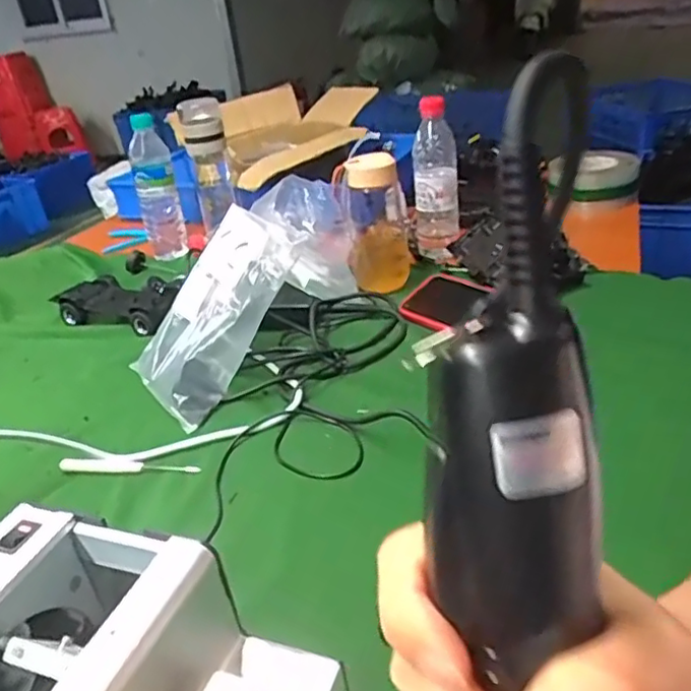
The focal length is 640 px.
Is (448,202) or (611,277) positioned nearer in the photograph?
(611,277)

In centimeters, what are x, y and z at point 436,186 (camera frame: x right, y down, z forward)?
(12.9, -22.5, 90.5)

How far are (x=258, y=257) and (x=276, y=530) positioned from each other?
0.266m

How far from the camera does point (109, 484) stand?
0.575 m

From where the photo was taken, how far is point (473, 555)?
0.518 ft

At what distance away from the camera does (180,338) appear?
70.7 centimetres

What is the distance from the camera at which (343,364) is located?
70.3 cm

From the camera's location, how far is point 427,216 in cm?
93.9

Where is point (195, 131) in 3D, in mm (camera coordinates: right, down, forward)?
(-245, -350, 1047)

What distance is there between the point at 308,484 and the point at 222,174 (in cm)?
70.2

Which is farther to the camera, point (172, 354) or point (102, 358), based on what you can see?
point (102, 358)

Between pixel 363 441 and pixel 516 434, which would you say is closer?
pixel 516 434

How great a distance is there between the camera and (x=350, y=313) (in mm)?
798

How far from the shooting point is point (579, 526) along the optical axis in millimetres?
157

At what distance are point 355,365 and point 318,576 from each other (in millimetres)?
250

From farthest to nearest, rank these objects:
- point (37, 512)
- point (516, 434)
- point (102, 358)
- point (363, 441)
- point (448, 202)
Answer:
point (448, 202)
point (102, 358)
point (363, 441)
point (37, 512)
point (516, 434)

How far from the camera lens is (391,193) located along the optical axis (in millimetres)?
857

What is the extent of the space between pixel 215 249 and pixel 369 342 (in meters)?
0.199

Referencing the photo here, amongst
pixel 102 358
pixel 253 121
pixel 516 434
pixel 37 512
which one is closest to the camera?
pixel 516 434

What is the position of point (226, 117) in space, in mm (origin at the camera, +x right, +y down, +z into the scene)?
(-289, -553, 1550)

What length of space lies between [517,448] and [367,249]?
711 mm

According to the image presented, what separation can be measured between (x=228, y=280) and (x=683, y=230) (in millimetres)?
1311

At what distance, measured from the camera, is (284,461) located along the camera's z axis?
0.572m
